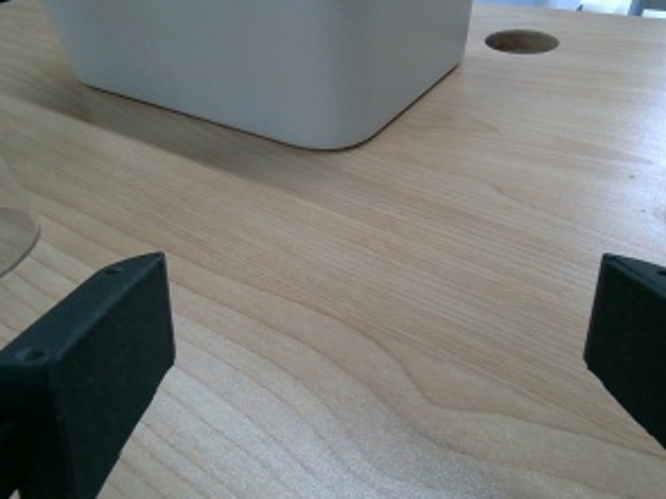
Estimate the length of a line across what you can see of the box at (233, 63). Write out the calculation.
Actual size ≈ 24.5 cm
Edge pixels: (73, 63), (457, 63)
Size in the image = 457 − 73 = 384 px
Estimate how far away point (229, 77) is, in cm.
24.6
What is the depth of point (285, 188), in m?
0.23
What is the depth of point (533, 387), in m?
0.14
